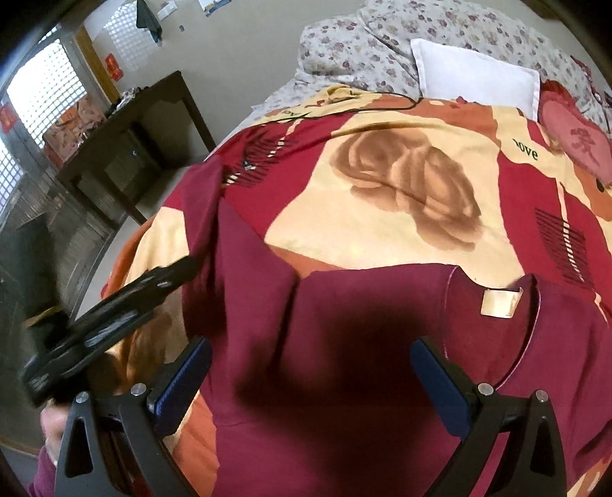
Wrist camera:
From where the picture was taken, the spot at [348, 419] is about 13.8 cm away.
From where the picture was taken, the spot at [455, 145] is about 24.1 cm away.
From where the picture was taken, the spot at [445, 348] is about 13.7 cm away.
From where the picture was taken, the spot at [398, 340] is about 15.1 cm away.
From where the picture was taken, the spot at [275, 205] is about 26.0 cm away.
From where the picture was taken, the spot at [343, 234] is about 21.3 cm away.
